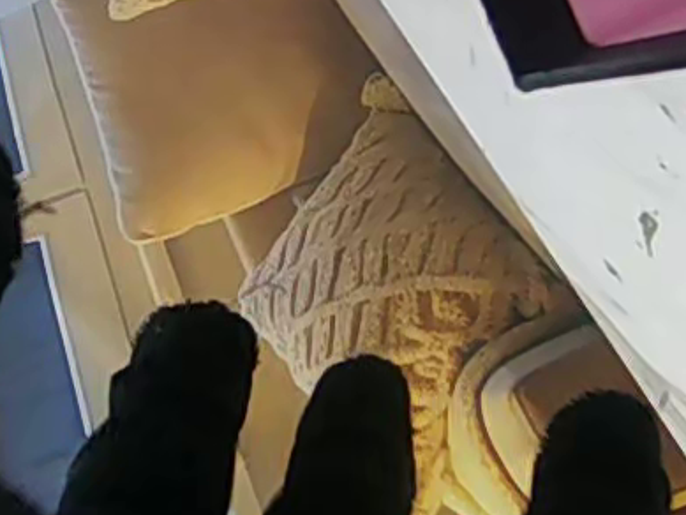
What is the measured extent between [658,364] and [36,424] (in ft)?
1.151

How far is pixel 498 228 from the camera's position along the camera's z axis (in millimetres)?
600

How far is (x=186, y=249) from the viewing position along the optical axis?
617mm

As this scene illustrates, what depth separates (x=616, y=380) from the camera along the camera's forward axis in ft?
1.722

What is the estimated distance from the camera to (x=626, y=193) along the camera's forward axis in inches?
14.11

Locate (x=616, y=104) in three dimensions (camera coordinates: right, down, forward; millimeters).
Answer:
(90, -52, 332)

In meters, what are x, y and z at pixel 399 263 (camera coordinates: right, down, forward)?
(0.032, 0.003, 0.592)

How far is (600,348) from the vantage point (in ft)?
1.772

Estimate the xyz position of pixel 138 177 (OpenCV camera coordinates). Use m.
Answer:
(-0.143, -0.056, 0.656)

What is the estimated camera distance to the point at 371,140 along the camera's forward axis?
2.150 feet

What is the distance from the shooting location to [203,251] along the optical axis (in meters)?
0.615

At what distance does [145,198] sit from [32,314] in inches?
4.27

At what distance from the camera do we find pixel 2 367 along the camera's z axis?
1.938 ft

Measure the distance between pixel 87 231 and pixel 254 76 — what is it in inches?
6.88

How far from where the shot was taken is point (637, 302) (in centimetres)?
40.0

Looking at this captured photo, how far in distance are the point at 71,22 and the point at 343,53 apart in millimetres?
237
